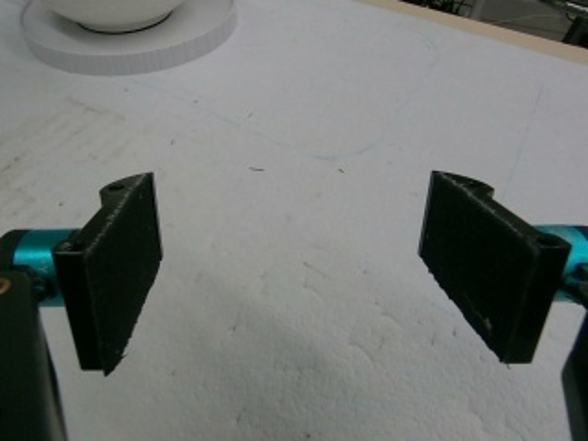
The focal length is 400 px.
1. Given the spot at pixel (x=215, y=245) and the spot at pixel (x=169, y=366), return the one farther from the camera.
the spot at pixel (x=215, y=245)
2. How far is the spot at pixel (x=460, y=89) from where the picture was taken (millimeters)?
about 275 mm
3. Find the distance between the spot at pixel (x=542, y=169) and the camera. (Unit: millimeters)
about 227 mm
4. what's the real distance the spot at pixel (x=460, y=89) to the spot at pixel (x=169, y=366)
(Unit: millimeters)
about 248 mm
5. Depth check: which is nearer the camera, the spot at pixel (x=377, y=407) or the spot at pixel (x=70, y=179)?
the spot at pixel (x=377, y=407)
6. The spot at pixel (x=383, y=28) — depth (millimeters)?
about 326 mm
